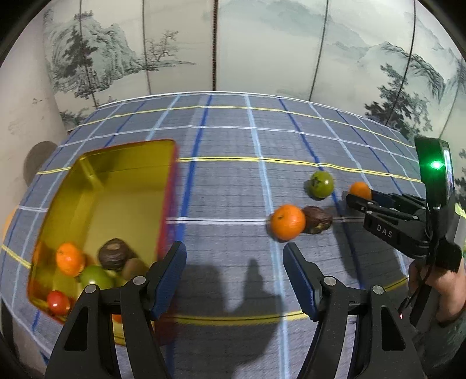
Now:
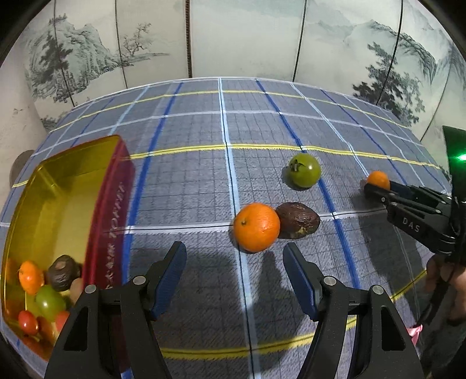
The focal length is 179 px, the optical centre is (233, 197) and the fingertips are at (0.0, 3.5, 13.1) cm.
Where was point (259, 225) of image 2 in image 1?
[291, 220]
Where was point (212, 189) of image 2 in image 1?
[250, 193]
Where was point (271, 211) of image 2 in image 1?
[299, 210]
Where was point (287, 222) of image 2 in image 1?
[309, 219]
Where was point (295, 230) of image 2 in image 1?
[315, 226]
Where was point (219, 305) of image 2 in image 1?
[257, 280]
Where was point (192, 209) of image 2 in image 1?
[236, 207]
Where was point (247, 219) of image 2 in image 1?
[283, 214]
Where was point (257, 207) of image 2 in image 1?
[289, 207]
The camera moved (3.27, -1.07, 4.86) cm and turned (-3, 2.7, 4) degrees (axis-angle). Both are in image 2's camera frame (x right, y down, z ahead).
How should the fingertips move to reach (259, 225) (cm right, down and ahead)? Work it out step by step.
Match in image 1: (291, 220)
Lens distortion: too large to triangulate
Depth ≈ 12.5 cm
Right of the camera = (x - centre x) × depth / focal length = (259 - 233) × 12.5 / 179 = 1.8 cm
Down from the camera = (y - centre y) × depth / focal length = (225 - 197) × 12.5 / 179 = 2.0 cm
From the fingertips = (right, down, depth) - fingertips = (1.8, 2.0, 12.5) - (0.0, 3.5, 13.1) = (1.8, -1.5, -0.6) cm
Would the fingertips close on that exact spot? maybe
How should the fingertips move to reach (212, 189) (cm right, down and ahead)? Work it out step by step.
Match in image 1: (250, 193)
Lens distortion: small
Without the rotation = (250, 193) rotated by (3, -2.7, -4) degrees = (241, 183)
Disparity in x = 241 - 212 = 29 px
Pixels from centre = 241 - 233 = 8 px
Depth = (focal length × move right - pixels from centre × move ahead) / disparity = (179 × 3.27 - 8 × 4.86) / 29 = (585.33 - 38.88) / 29 = 546.45 / 29 = 18.8 cm
Right of the camera = (x - centre x) × depth / focal length = (212 - 233) × 18.8 / 179 = -2.2 cm
Down from the camera = (y - centre y) × depth / focal length = (189 - 197) × 18.8 / 179 = -0.8 cm
From the fingertips = (right, down, depth) - fingertips = (-2.2, -0.8, 18.8) - (0.0, 3.5, 13.1) = (-2.2, -4.3, 5.7) cm
Would the fingertips close on that exact spot? no
